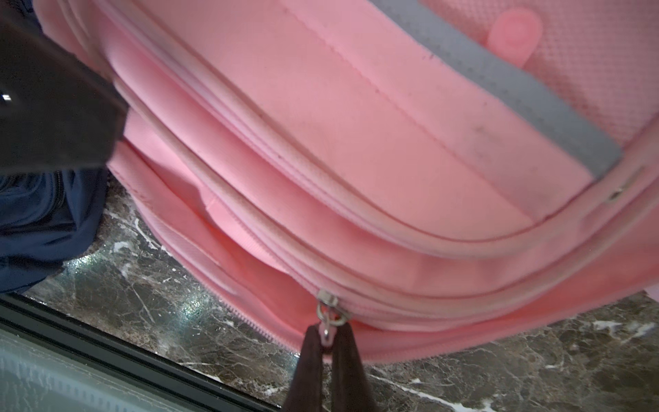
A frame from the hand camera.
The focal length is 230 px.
Looking through the camera, pixel <84, 380> is about 29.3 cm away.
Looking through the camera, pixel <479, 396> is about 23.6 cm away.
Looking through the camera, pixel <65, 289> is about 25.7 cm away.
Looking through the camera, pixel <305, 137> is about 7.9 cm away.
Looking through the camera, pixel <480, 118> is about 7.4 cm away.
Looking through the camera, pixel <71, 259> is about 24.1 cm away.
